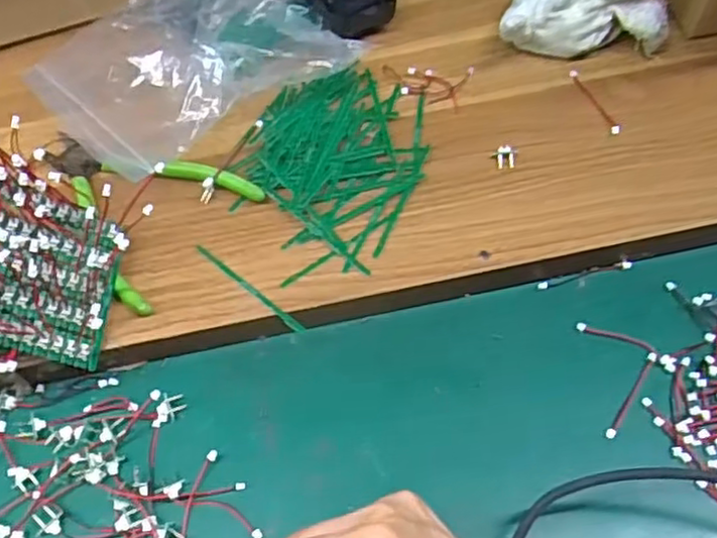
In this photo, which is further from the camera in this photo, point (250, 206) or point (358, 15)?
point (358, 15)

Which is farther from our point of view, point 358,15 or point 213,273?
point 358,15

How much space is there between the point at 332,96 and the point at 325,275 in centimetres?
13.4

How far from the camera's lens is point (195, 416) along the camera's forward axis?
378mm

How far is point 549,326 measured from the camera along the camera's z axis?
0.408 meters

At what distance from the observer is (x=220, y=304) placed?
1.273 ft

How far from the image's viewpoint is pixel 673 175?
431 millimetres

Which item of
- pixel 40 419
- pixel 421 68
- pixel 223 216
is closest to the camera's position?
pixel 40 419

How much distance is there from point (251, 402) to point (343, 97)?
0.209m

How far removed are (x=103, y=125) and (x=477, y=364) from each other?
27.9 centimetres

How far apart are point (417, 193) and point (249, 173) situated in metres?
0.104

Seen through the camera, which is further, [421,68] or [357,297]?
[421,68]

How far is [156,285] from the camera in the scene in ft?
1.297

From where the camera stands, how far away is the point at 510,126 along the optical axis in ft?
1.482

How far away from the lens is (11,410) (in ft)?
1.248

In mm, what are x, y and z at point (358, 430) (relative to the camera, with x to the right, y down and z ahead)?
(0, 90, 378)

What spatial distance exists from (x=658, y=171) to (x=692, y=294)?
77mm

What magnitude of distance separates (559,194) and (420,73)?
12.7 centimetres

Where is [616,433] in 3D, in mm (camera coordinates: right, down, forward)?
(138, 89, 373)

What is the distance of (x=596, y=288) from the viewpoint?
1.376 feet

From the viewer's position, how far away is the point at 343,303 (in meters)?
0.390

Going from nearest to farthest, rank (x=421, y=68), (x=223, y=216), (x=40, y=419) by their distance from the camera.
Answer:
(x=40, y=419) → (x=223, y=216) → (x=421, y=68)

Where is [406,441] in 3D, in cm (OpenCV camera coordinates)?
(2.6, 9.5, 37.4)
